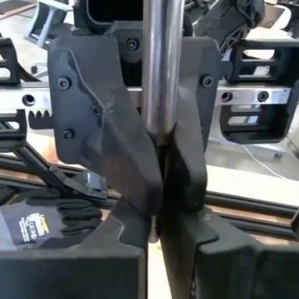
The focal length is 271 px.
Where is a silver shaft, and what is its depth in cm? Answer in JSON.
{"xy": [161, 125], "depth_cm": 8.1}
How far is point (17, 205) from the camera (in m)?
0.40
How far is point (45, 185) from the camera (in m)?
0.46
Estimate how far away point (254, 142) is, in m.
0.16
